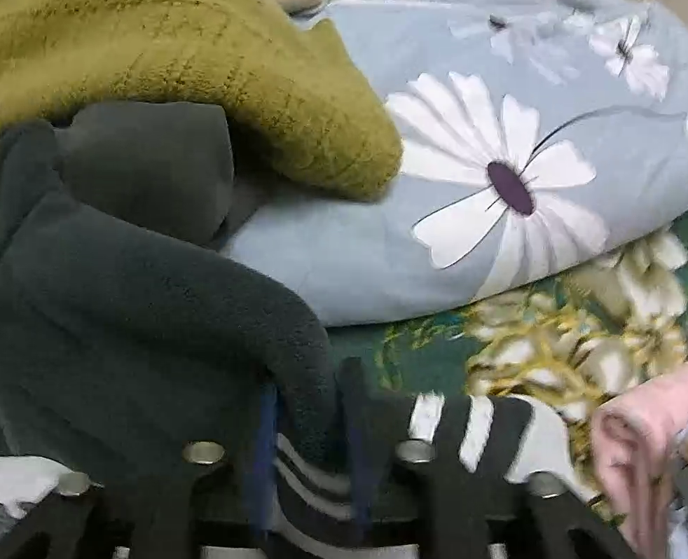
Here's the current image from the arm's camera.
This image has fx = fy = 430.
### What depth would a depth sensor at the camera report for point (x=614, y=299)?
0.344 m

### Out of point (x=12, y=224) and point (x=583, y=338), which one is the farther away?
Point (x=583, y=338)

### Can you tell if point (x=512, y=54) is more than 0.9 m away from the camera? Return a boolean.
False

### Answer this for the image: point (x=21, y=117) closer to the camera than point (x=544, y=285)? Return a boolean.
True

